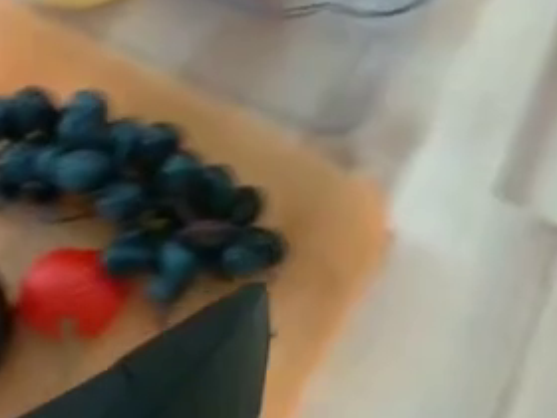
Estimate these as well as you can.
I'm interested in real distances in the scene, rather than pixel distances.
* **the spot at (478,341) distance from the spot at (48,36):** 232 mm
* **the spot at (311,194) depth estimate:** 271 mm
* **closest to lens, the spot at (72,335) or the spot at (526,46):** the spot at (72,335)
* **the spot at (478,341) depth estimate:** 293 mm
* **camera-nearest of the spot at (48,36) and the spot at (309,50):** the spot at (48,36)
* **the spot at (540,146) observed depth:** 338 mm
